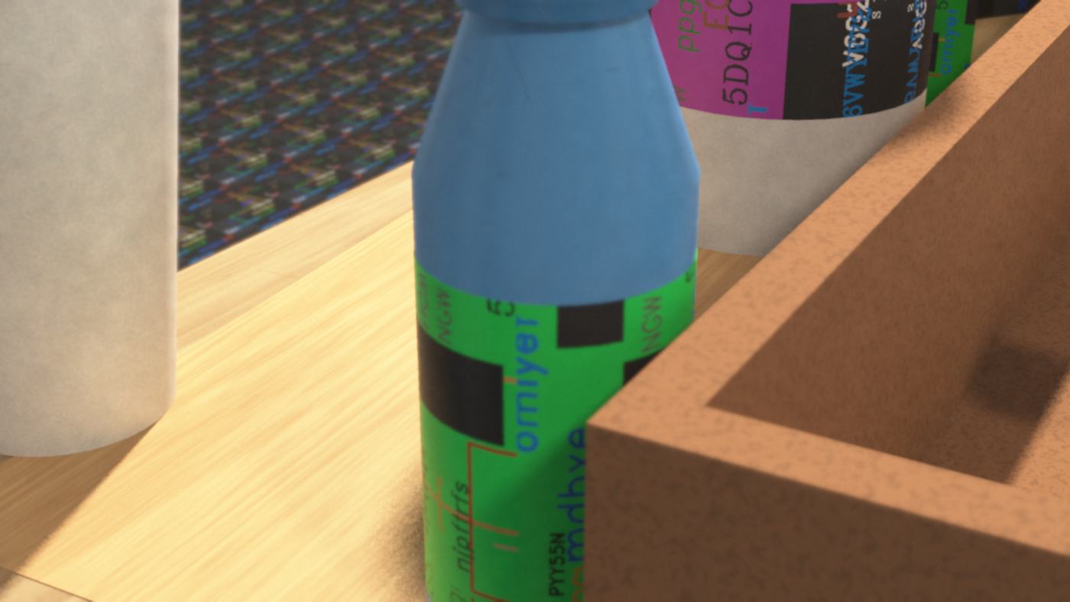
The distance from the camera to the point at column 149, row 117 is 12 in.
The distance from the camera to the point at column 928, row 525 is 7 in.
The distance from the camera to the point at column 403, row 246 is 17 in.
